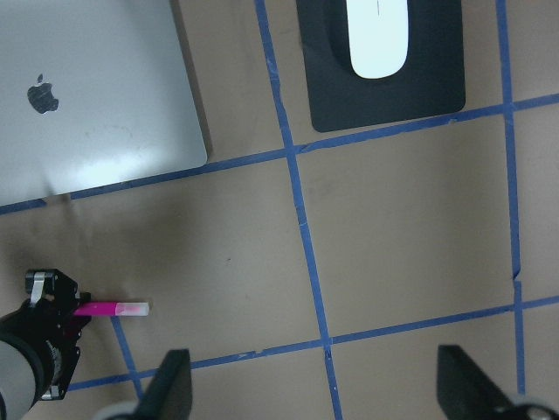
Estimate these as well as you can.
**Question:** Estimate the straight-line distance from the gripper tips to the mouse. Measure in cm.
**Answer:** 34.3

